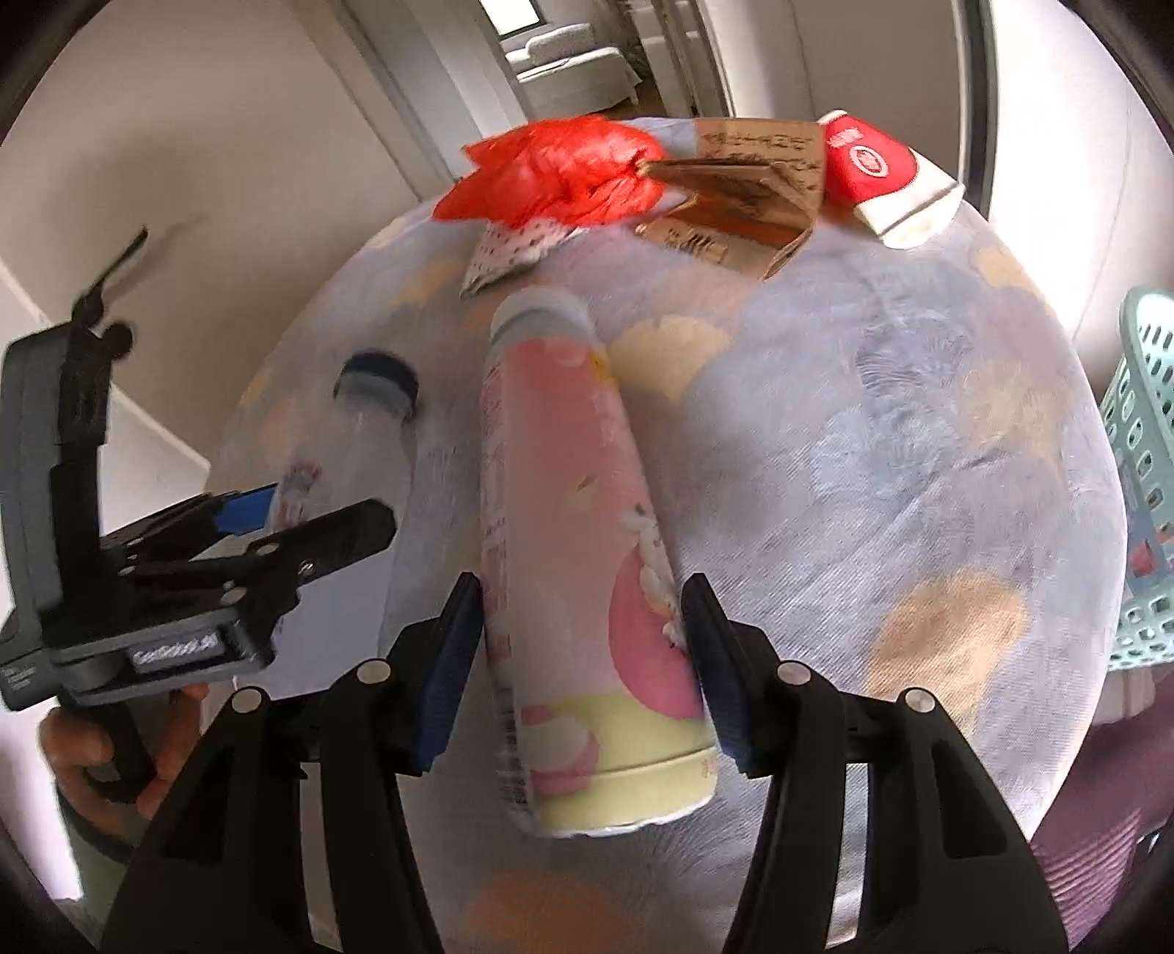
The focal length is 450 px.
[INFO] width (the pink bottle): 45mm.
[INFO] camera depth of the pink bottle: 102mm.
